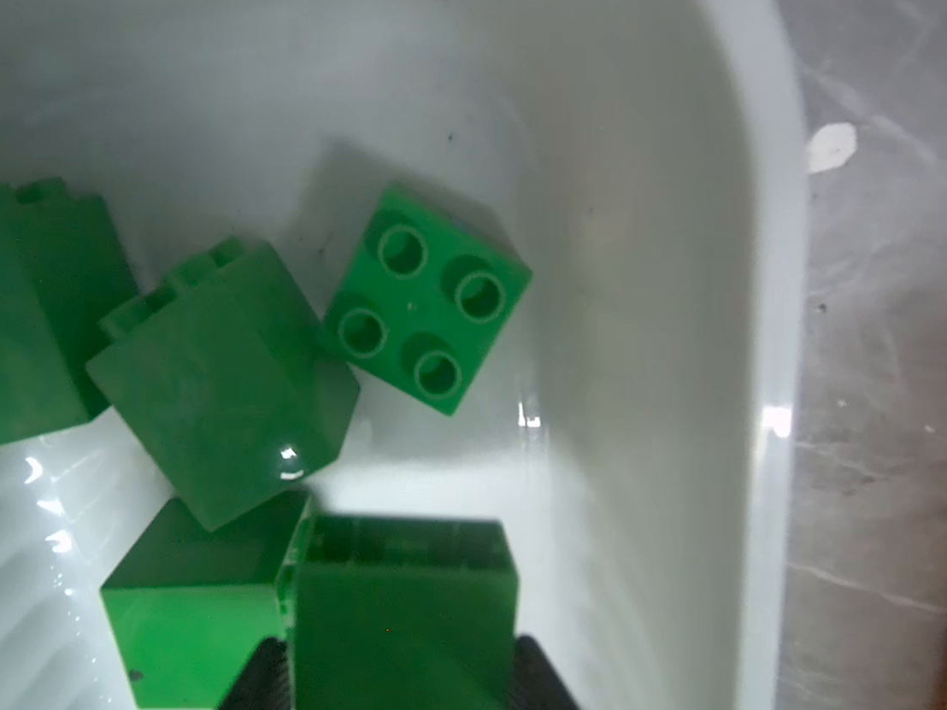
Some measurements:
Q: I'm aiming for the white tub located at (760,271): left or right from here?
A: For the white tub located at (760,271), it's right.
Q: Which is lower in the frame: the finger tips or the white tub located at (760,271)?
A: The finger tips are lower in the frame.
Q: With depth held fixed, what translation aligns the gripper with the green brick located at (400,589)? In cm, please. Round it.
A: Translate 0 cm to the left and 2 cm up.
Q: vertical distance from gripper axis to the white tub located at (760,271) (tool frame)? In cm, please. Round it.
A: Go 7 cm up.
